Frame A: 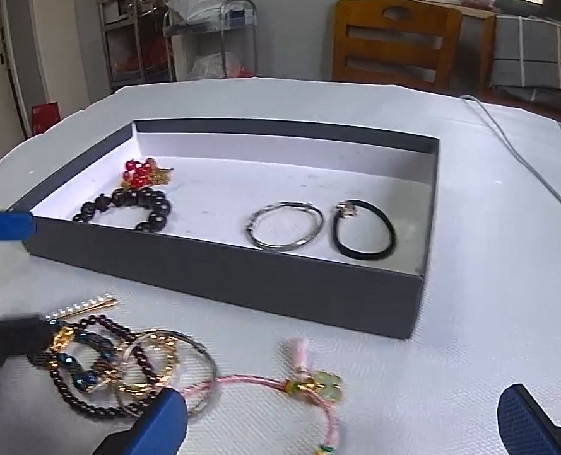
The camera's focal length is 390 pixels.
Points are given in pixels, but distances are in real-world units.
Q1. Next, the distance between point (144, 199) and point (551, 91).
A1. ~107 cm

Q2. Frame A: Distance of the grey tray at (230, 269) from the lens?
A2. ~19 cm

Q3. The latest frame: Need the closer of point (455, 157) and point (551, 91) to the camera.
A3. Point (455, 157)

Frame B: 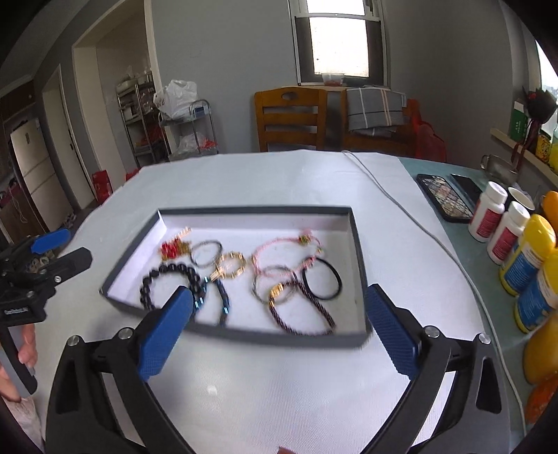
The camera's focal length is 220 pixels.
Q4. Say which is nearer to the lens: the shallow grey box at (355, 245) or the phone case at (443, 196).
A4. The shallow grey box

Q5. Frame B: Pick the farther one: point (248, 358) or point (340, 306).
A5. Point (340, 306)

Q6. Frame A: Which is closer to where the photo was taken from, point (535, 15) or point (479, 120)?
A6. Point (479, 120)

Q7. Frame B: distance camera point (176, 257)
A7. ~27 cm

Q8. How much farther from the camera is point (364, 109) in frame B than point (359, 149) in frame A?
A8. 57 cm

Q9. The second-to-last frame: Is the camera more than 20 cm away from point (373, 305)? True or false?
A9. False

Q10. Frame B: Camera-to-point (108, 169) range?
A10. ~176 cm

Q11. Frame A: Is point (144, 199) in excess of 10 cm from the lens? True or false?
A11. True

